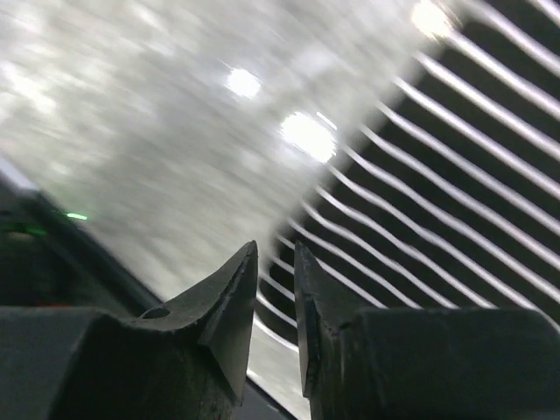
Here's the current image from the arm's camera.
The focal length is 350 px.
Query: which is nearer, pixel (425, 237) or pixel (10, 264)
Result: Pixel (425, 237).
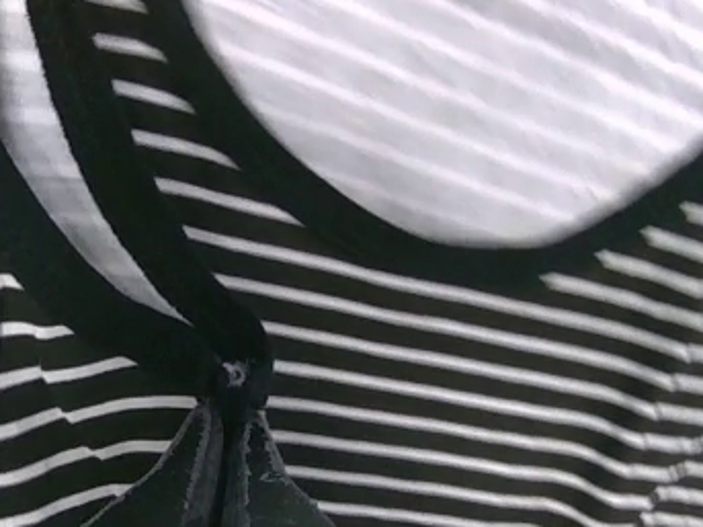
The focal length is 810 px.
Query: which is nearer, pixel (634, 13) or pixel (246, 50)
Result: Pixel (246, 50).
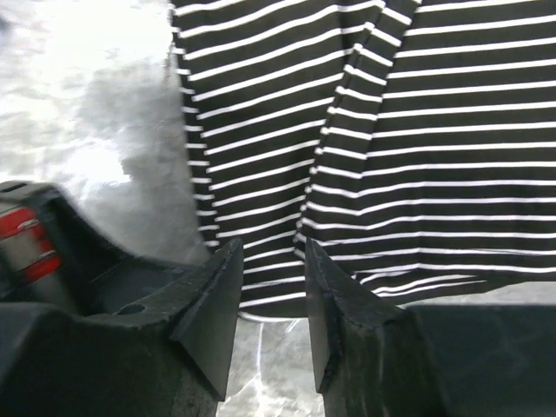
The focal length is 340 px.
Query: which is nearer, pixel (146, 398) or pixel (525, 337)
Result: Pixel (525, 337).
